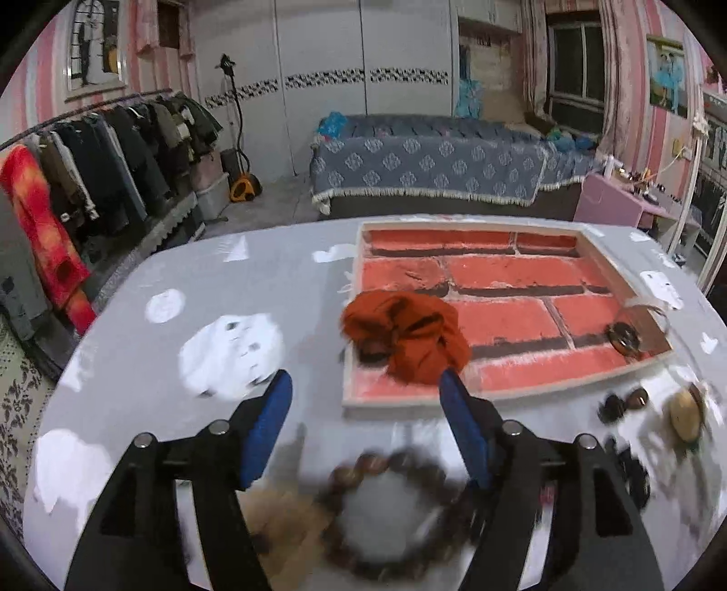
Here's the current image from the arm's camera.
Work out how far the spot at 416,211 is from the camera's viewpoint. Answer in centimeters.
140 centimeters
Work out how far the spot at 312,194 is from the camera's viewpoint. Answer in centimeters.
127 centimeters
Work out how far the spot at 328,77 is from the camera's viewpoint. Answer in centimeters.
234 centimeters
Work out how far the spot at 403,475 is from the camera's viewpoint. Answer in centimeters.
15 centimeters
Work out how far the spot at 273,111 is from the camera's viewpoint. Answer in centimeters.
252 centimeters
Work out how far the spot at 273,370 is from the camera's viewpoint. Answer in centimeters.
22 centimeters
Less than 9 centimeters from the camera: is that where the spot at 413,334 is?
no
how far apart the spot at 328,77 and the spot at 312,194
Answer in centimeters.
219 centimeters
